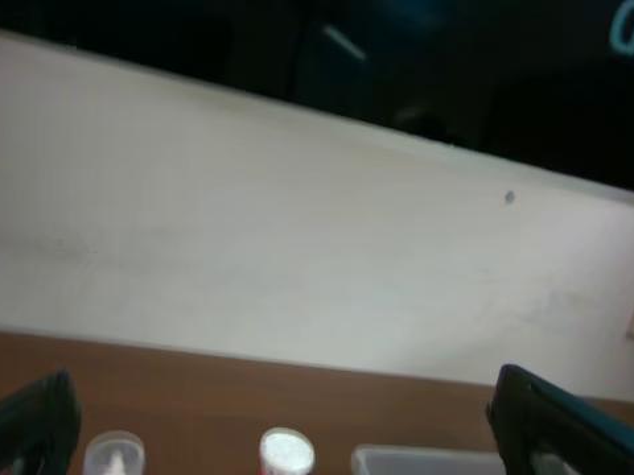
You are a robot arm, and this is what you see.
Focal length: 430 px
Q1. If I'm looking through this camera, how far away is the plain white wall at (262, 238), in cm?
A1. Roughly 63.3 cm from the viewpoint.

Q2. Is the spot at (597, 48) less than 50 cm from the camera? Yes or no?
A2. No

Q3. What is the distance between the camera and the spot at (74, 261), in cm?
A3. Roughly 56.8 cm from the viewpoint.

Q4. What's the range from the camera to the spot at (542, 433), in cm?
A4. Roughly 8.0 cm.

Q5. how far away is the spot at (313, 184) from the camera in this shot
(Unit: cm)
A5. 63.7 cm or so.

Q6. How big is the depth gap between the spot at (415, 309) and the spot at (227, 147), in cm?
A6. 13.4 cm, approximately.

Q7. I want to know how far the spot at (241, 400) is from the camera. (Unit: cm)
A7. 54.3 cm.

